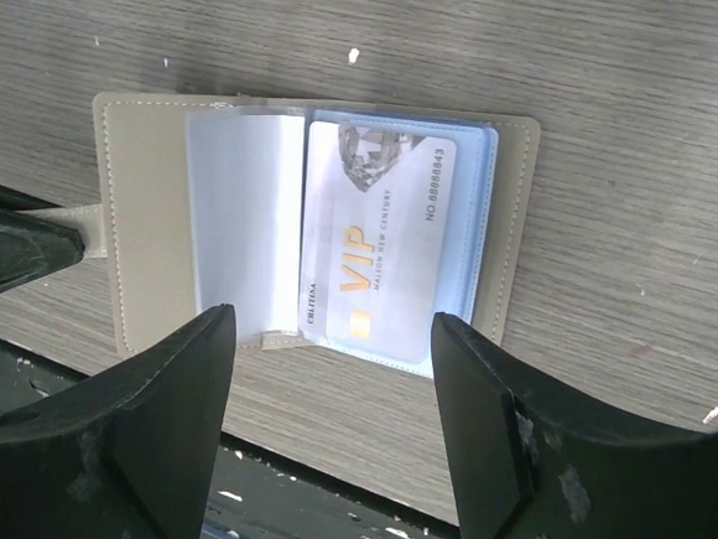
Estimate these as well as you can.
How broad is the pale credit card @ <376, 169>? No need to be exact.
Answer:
5 centimeters.
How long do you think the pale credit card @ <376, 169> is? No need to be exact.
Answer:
9 centimeters.
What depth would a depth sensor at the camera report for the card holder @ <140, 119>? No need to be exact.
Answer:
18 centimeters.
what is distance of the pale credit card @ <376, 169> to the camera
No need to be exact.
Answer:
19 centimeters.
